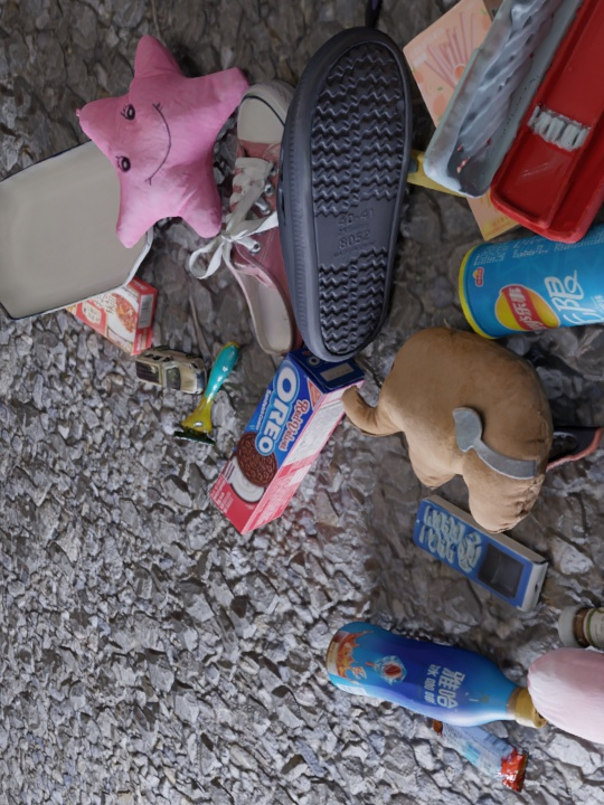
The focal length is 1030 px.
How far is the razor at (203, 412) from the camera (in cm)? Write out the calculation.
Edge pixels: (230, 342), (200, 442)
Actual size across the line of sight ≈ 10.4 cm
Apparent size = √((230 − 200)² + (442 − 342)²) = 104 px
Distance = focal length × actual size / apparent size = 1030 × 10.4 / 104 = 103.0 cm
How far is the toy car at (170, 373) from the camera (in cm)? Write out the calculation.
Edge pixels: (134, 359), (206, 379)
Actual size across the line of sight ≈ 7.7 cm
Apparent size = √((206 − 134)² + (379 − 359)²) = 75 px
Distance = focal length × actual size / apparent size = 1030 × 7.7 / 75 = 105.7 cm
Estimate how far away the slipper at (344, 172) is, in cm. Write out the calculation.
Edge pixels: (361, 27), (326, 360)
Actual size across the line of sight ≈ 26.4 cm
Apparent size = √((361 − 326)² + (360 − 27)²) = 335 px
Distance = focal length × actual size / apparent size = 1030 × 26.4 / 335 = 81.2 cm
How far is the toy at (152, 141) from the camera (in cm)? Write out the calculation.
Edge pixels: (144, 35), (144, 234)
Actual size across the line of sight ≈ 18.5 cm
Apparent size = 234 − 35 = 199 px
Distance = focal length × actual size / apparent size = 1030 × 18.5 / 199 = 95.8 cm
